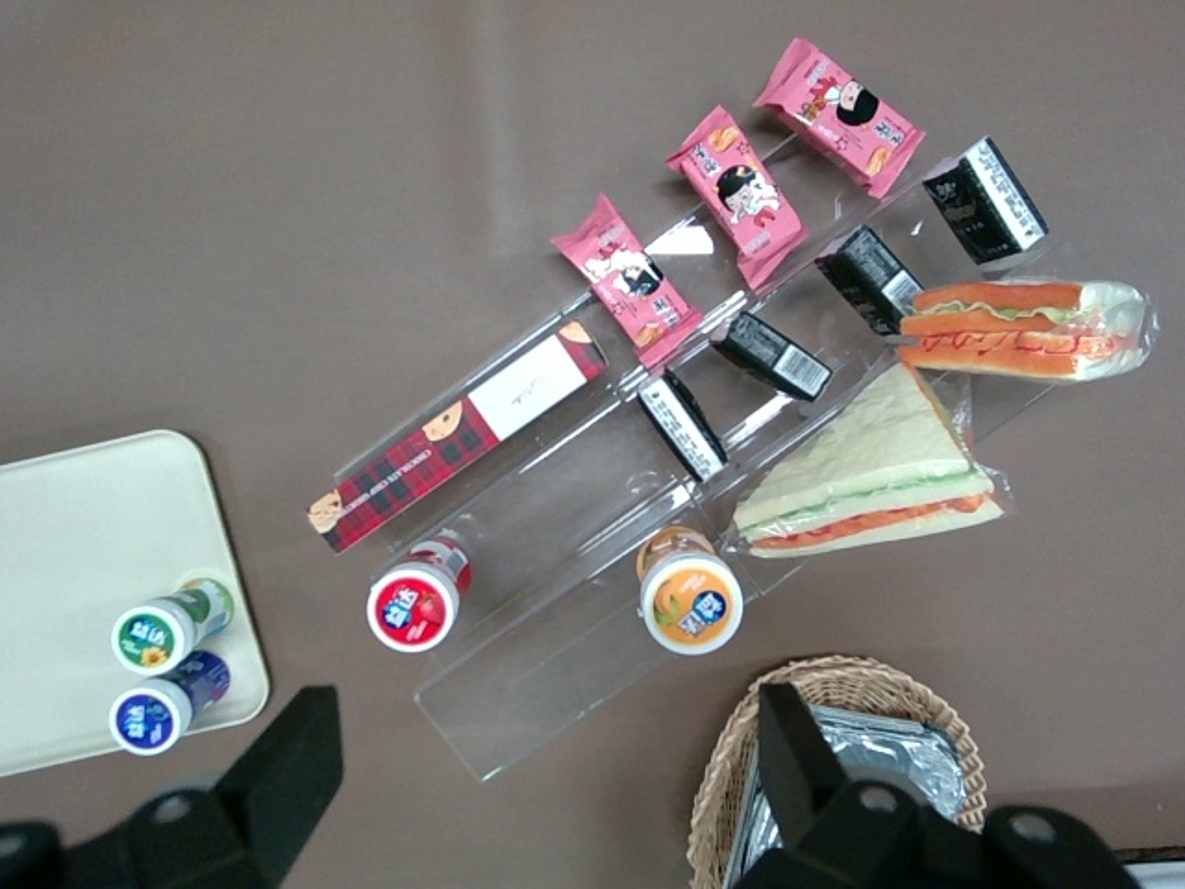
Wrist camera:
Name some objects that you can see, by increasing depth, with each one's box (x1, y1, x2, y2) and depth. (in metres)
- sandwich roll: [898, 282, 1148, 382], 0.364 m
- small white bottle: [367, 535, 472, 654], 0.445 m
- red plaid box: [307, 322, 607, 552], 0.488 m
- pink snack packet: [754, 37, 926, 198], 0.515 m
- pink snack packet: [667, 106, 807, 289], 0.520 m
- pink snack packet: [552, 194, 702, 369], 0.528 m
- small white bottle: [111, 578, 235, 676], 0.538 m
- small white bottle: [109, 652, 231, 756], 0.544 m
- woven wicker basket: [687, 656, 987, 889], 0.587 m
- white plastic tray: [0, 432, 268, 776], 0.612 m
- clear plastic display rack: [337, 137, 1066, 780], 0.614 m

